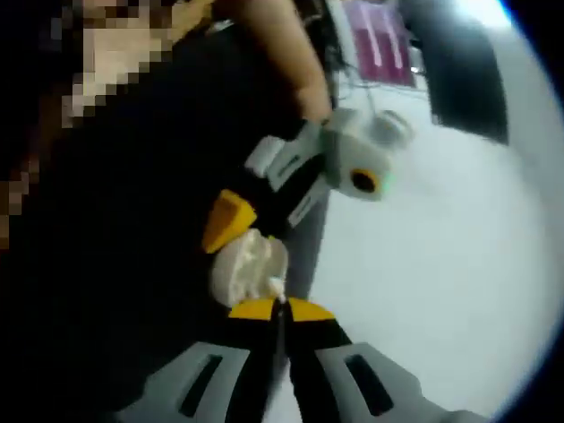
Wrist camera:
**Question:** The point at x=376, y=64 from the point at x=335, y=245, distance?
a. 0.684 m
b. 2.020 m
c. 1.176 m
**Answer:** a

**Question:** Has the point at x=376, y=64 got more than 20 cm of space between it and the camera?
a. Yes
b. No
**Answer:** a

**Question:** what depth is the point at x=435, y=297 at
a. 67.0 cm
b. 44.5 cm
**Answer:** b

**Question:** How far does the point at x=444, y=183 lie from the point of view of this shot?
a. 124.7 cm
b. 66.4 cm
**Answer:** b

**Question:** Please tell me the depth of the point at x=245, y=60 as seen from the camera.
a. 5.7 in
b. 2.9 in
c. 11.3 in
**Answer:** a

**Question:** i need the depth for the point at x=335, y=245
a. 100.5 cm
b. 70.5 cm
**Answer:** b

